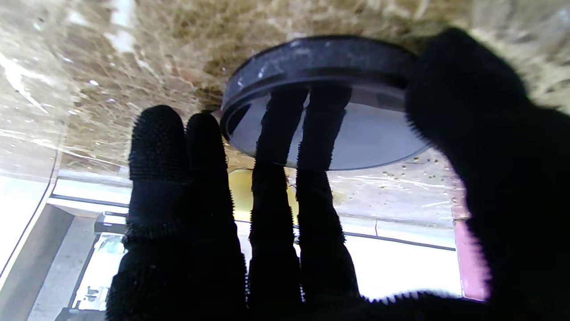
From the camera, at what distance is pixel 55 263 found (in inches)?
16.70

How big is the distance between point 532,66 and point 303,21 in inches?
2.76

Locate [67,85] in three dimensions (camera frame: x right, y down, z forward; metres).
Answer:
(-0.094, -0.033, 0.108)

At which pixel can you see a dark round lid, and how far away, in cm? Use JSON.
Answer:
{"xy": [311, 58], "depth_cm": 6.3}

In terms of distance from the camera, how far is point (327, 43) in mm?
62

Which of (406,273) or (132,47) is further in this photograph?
(406,273)

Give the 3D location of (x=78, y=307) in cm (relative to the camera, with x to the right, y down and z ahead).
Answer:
(-33.7, 25.1, 40.6)

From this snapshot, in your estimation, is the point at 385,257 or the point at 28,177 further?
the point at 385,257

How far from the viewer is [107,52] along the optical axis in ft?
0.275

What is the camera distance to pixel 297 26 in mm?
66

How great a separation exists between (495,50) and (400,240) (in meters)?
0.656

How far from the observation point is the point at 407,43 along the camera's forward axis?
61mm

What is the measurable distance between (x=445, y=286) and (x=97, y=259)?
0.771m

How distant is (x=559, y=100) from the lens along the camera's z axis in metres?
0.084

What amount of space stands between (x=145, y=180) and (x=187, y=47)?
1.73 inches

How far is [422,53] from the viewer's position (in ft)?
0.201

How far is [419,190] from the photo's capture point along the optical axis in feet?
0.707

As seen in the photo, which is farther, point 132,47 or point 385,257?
point 385,257
